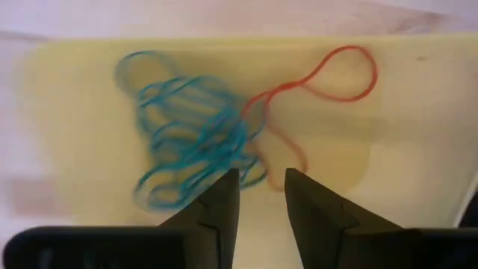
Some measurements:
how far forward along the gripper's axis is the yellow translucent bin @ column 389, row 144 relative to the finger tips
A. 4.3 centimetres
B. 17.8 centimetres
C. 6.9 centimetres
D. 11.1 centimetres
C.
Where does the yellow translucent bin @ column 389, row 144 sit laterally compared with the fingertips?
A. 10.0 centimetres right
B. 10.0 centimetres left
A.
